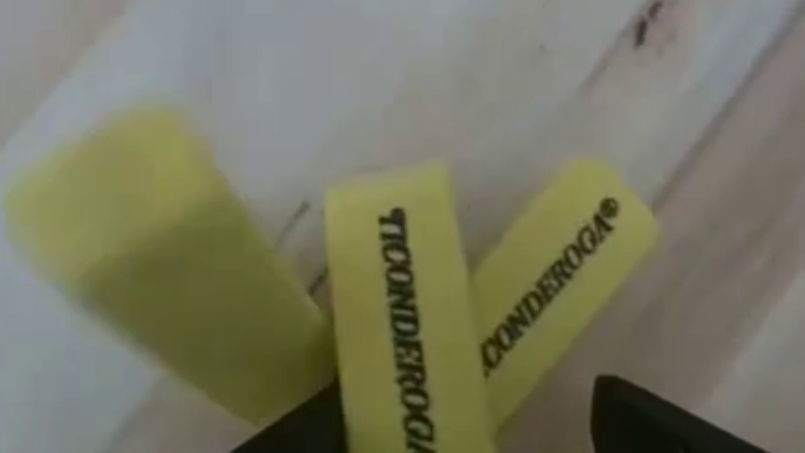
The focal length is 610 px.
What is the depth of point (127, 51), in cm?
10.0
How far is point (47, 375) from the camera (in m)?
0.10
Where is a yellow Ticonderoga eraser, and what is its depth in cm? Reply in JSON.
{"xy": [412, 381], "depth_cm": 9.0}
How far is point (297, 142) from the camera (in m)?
0.11
